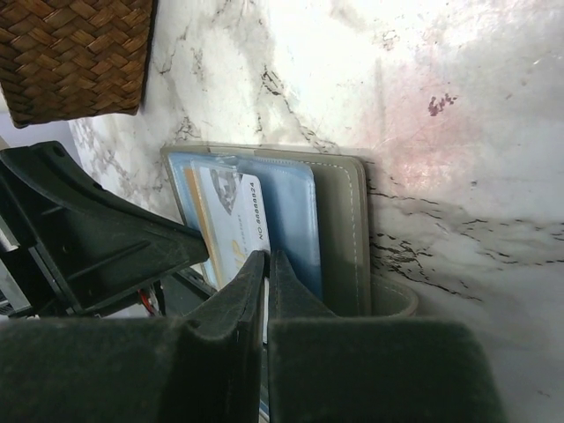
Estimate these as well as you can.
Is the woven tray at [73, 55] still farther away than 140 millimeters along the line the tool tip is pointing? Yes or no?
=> no
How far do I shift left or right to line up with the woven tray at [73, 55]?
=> 11.1 centimeters to the left
